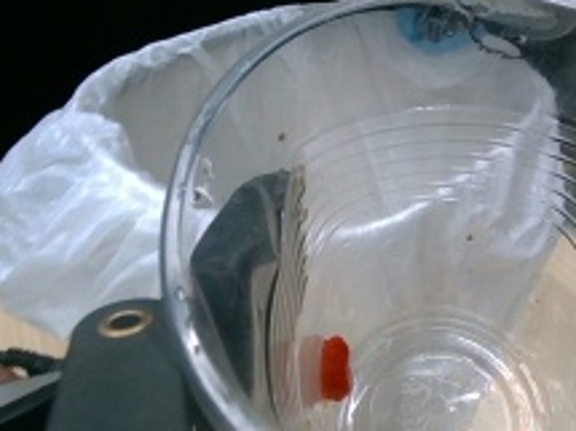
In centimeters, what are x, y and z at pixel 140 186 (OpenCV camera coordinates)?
(-5.0, -1.1, 21.6)

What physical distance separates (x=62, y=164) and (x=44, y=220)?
0.03m

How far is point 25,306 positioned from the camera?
23.8 cm

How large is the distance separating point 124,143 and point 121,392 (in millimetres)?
178

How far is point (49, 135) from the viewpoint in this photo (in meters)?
0.26

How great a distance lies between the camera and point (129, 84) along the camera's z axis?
29.6cm

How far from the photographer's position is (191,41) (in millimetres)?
324

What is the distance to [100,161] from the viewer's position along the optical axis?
227mm

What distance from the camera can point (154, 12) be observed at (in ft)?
3.72

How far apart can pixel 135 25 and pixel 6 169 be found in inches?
37.64

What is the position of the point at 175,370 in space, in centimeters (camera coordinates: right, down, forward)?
(-1.2, 1.7, 6.8)

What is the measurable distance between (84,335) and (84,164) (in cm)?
17.1

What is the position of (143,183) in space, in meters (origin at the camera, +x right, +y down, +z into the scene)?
(-0.049, -0.012, 0.216)

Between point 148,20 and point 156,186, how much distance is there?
3.327 ft

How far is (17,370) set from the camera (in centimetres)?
33.1

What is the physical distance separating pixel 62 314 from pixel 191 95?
145 mm

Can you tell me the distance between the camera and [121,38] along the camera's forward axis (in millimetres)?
1149

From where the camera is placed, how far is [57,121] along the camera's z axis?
0.833 ft
